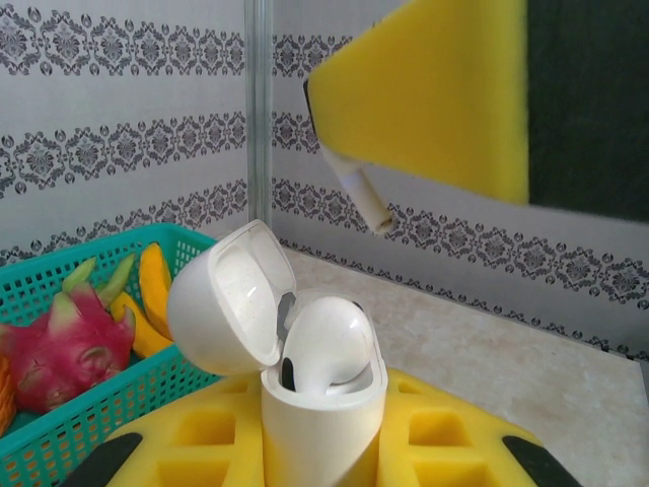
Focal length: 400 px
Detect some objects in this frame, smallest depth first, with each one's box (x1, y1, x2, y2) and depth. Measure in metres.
teal plastic basket: [0, 223, 220, 487], 0.278 m
pink dragon fruit: [0, 256, 135, 413], 0.350 m
yellow banana: [110, 292, 173, 358], 0.441 m
yellow banana: [139, 242, 171, 340], 0.492 m

